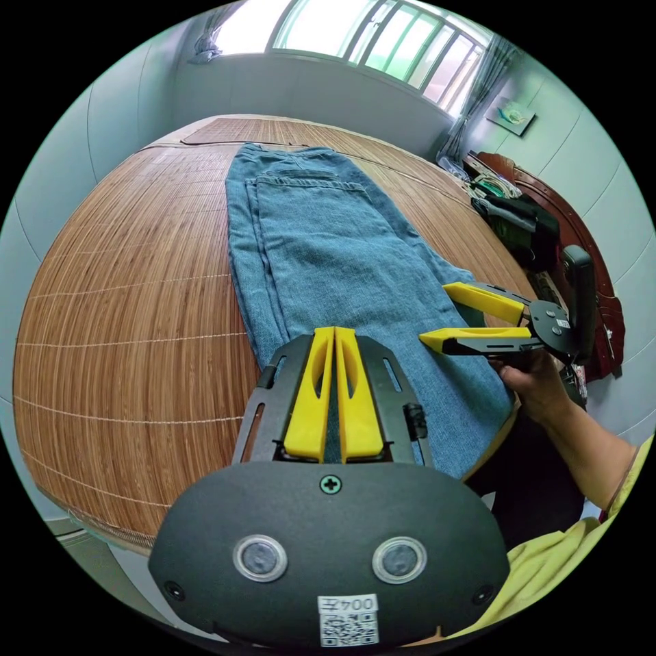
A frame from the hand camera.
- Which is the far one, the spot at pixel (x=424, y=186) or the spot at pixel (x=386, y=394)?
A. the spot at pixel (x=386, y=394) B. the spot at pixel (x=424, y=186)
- B
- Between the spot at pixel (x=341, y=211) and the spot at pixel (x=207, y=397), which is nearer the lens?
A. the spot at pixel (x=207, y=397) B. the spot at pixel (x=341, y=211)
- A
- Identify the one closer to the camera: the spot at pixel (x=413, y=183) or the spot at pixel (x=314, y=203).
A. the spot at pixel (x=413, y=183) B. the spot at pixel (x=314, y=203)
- B
